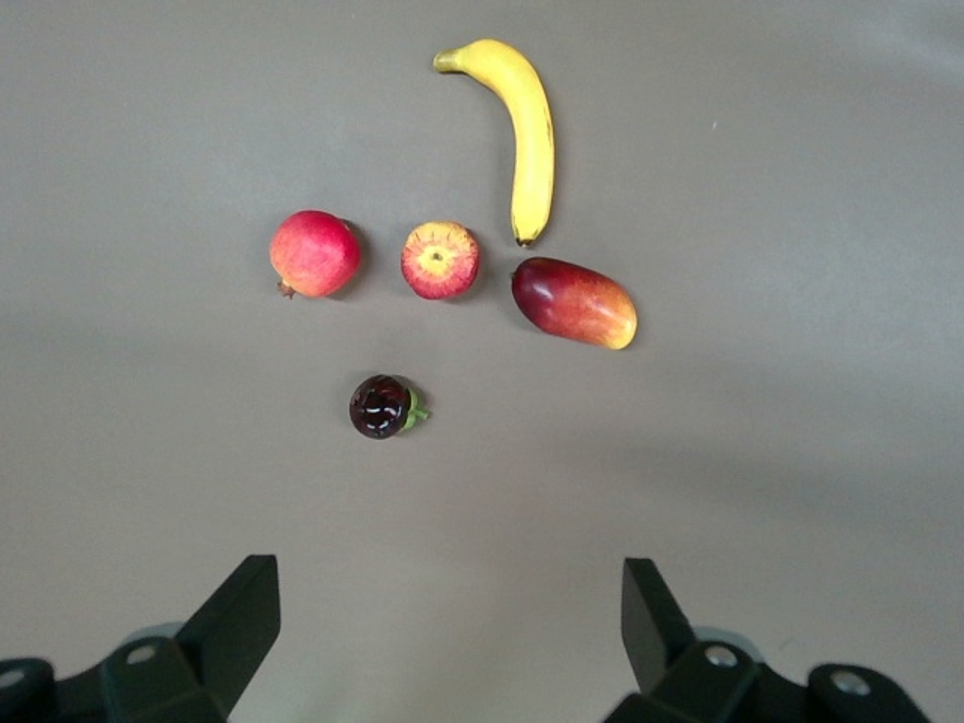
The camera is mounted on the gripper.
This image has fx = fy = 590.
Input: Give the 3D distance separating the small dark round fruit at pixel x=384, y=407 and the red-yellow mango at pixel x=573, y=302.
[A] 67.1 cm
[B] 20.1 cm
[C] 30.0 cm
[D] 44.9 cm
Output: [B]
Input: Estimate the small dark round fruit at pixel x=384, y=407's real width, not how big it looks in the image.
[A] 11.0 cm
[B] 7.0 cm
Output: [B]
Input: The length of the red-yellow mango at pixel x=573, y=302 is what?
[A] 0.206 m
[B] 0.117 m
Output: [B]
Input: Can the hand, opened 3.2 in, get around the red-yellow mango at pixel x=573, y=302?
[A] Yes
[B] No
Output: [A]
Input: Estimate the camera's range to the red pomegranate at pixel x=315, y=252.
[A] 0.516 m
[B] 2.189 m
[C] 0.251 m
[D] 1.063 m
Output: [A]
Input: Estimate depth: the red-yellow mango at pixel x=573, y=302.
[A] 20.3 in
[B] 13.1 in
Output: [A]
